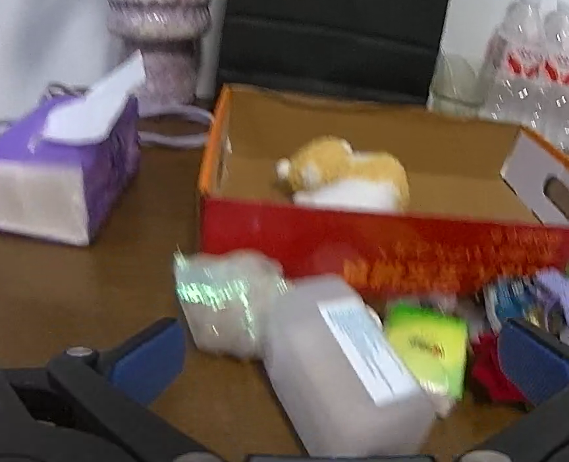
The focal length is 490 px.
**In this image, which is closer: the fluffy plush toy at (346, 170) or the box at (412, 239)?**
The box, by the look of it.

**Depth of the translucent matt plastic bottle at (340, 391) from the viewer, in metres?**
Somewhere near 0.179 metres.

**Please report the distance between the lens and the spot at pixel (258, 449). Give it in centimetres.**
It's about 21.6 centimetres away.

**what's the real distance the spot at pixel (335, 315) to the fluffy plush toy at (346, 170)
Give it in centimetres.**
About 18.5 centimetres, straight-line.

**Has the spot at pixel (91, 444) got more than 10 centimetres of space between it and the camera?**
no

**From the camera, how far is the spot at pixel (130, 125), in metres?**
About 0.395 metres.

